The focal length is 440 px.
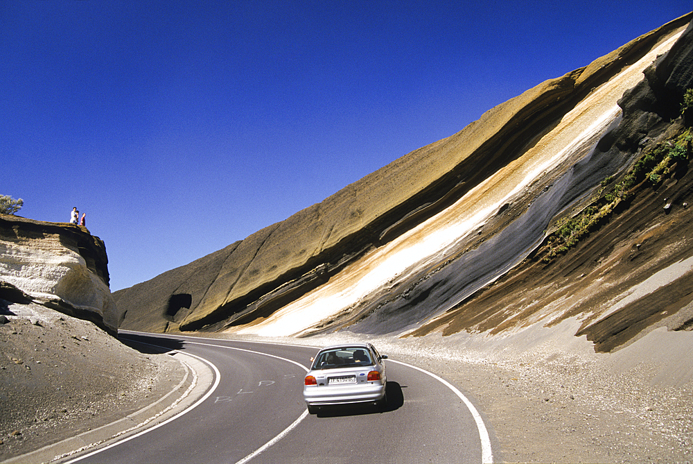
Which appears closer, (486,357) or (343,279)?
(486,357)

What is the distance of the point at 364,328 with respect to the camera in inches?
1095

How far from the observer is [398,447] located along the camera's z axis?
589cm

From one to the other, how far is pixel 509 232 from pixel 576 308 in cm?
872

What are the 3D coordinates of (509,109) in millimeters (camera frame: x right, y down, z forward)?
(11312, -8538, 30422)

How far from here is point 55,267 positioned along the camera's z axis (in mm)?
19562

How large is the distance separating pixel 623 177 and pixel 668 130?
7.06 ft

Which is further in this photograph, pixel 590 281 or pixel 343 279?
pixel 343 279

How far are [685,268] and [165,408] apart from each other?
12552 millimetres

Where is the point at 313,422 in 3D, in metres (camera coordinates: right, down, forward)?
(-0.58, 3.37, 7.74)

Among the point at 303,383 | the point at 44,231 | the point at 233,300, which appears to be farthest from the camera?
the point at 233,300

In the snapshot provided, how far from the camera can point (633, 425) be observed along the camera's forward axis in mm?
6121

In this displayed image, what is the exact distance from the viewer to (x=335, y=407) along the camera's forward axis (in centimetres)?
862

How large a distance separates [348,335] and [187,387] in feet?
52.1

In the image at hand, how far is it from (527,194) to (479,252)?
409 cm

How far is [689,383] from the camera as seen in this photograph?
22.9 feet

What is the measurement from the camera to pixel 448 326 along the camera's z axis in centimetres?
2130

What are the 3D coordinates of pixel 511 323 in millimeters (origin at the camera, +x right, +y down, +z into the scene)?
(6358, 3519, 16812)

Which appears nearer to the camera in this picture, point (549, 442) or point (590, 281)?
point (549, 442)

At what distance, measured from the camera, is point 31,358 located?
10.7m

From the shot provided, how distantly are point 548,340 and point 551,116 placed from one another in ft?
65.6

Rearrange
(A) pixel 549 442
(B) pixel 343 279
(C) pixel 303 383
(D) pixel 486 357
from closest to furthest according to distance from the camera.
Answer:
1. (A) pixel 549 442
2. (C) pixel 303 383
3. (D) pixel 486 357
4. (B) pixel 343 279

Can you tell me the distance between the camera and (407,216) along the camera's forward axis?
3369 cm
